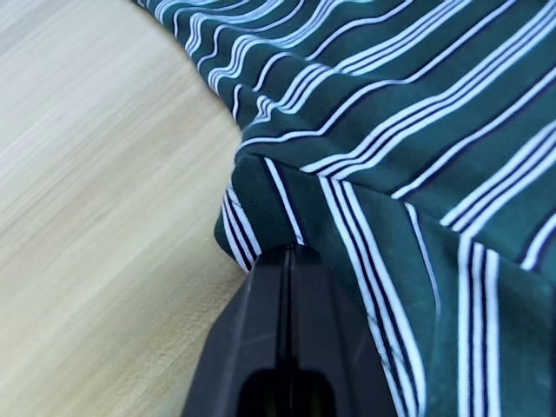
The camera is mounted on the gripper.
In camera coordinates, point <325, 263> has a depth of 8 cm.
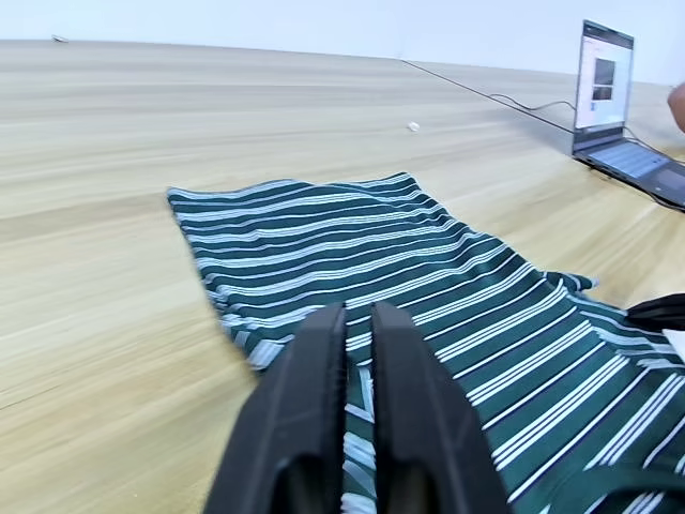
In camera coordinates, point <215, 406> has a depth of 18 cm.
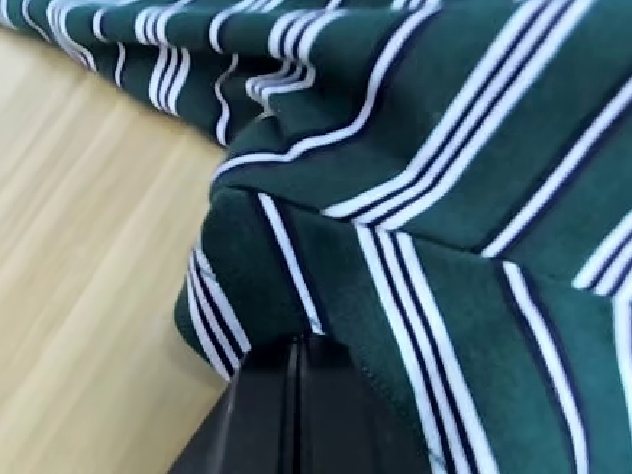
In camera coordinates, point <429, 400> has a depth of 8 cm.
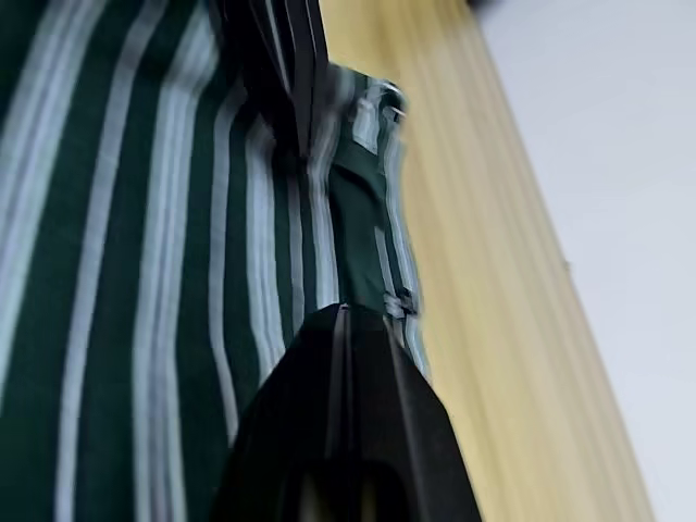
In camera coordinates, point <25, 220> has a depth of 10 cm.
